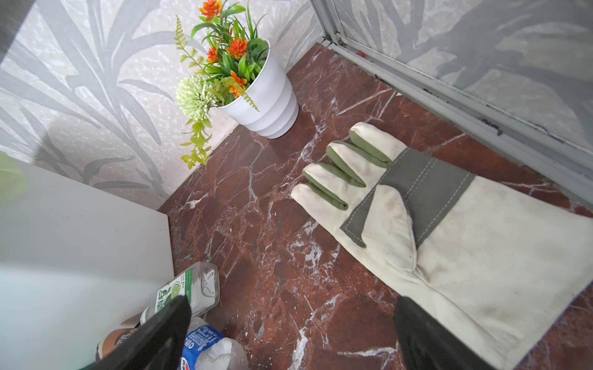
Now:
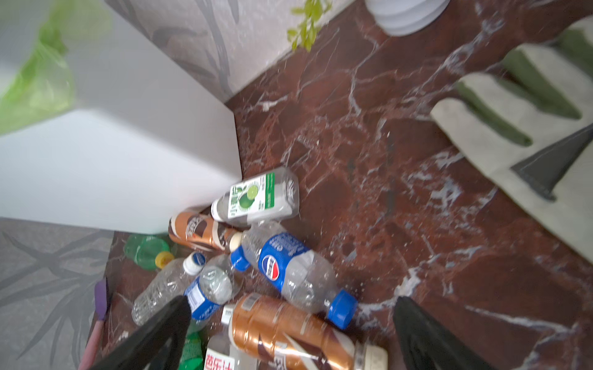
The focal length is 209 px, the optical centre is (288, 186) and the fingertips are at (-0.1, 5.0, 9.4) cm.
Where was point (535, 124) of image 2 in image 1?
[347, 193]
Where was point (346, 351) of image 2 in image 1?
out of view
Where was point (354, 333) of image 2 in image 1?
out of view
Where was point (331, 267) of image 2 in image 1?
[245, 350]
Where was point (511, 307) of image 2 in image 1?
[362, 343]
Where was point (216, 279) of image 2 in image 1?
out of view
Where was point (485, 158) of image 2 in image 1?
[328, 223]
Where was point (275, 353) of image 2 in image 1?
out of view
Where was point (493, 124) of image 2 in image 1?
[327, 197]
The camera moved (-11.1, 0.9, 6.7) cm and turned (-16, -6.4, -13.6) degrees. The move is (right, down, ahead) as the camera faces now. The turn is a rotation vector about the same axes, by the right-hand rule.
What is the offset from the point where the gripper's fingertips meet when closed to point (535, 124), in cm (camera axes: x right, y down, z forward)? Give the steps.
Same point in image 1: (347, 193)
Lens distortion: small
Without the rotation = (347, 193) rotated by (16, 6.4, 13.6) degrees = (378, 151)
Disparity in x = 378 - 535 = -157 px
Pixels from centre = 378 - 288 = 90 px
Depth = (focal length * move right - pixels from centre * move ahead) / disparity = (209 * (-11.1) - 90 * 6.7) / (-157) = (-2319.9 - 603) / (-157) = -2922.9 / (-157) = 18.6 cm
Right of the camera ≈ 22.0 cm
Down from the camera ≈ -5.2 cm
Offset = (right, down, depth) - fingertips = (22.0, -5.2, 18.6) - (-0.1, 5.0, 9.4) = (22.1, -10.2, 9.2) cm
Would the fingertips close on that exact spot? no
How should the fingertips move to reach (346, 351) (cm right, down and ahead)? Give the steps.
Same point in image 1: out of view, so can't triangulate
Depth by eye ≈ 19.3 cm
Right of the camera ≈ 5.4 cm
Down from the camera ≈ 14.4 cm
Offset = (right, down, depth) - fingertips = (5.4, 14.4, 19.3) - (-0.1, 5.0, 9.4) = (5.5, 9.4, 9.9) cm
Would the fingertips close on that exact spot? no
